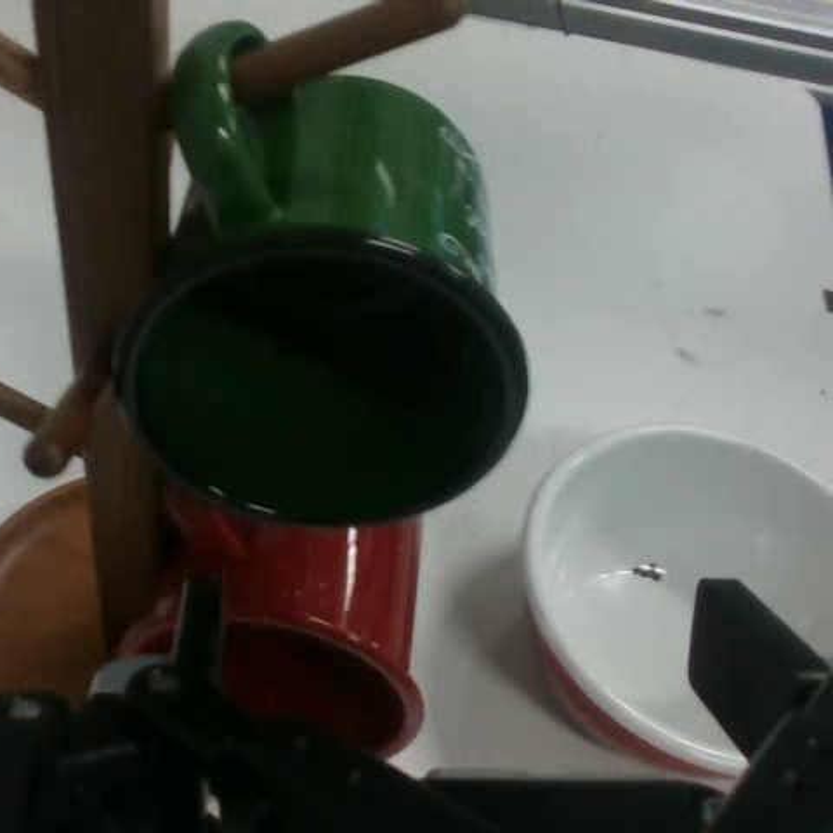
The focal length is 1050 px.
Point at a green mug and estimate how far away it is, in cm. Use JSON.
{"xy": [321, 372], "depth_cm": 28.3}
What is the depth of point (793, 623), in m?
0.447
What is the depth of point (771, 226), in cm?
63.9
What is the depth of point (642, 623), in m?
0.465
